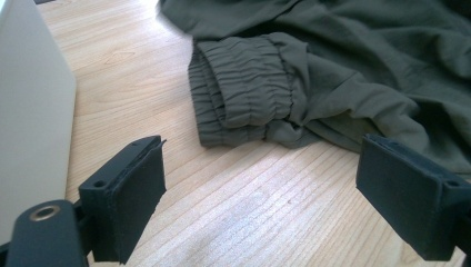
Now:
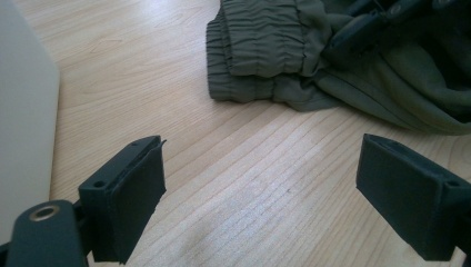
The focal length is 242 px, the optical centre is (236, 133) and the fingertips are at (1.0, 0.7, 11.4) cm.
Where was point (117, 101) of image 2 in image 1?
[129, 111]
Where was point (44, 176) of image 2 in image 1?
[59, 178]
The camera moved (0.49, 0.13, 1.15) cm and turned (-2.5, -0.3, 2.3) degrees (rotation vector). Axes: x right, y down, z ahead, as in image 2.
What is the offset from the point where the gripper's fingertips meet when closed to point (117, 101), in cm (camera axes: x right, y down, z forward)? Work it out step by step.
Match in image 1: (129, 111)
Lens distortion: small
With the camera's turn undone = (129, 111) rotated by (2.5, 0.3, -2.3) degrees = (129, 105)
Disparity in x = 129 − 117 = 12 px
Pixels from centre = 129 − 236 = -107 px
Depth = (focal length × move right − pixels from centre × move ahead) / disparity = (242 × 0.49 − (-107) × 1.15) / 12 = (118.58 − (-123.05)) / 12 = 241.63 / 12 = 20.1 cm
Right of the camera = (x − centre x) × depth / focal length = (117 − 236) × 20.1 / 242 = -9.9 cm
Down from the camera = (y − centre y) × depth / focal length = (101 − 133) × 20.1 / 242 = -2.7 cm
Offset = (right, down, depth) − fingertips = (-9.9, -2.7, 20.1) − (1.0, 0.7, 11.4) = (-10.9, -3.4, 8.7) cm
Between the fingers? no
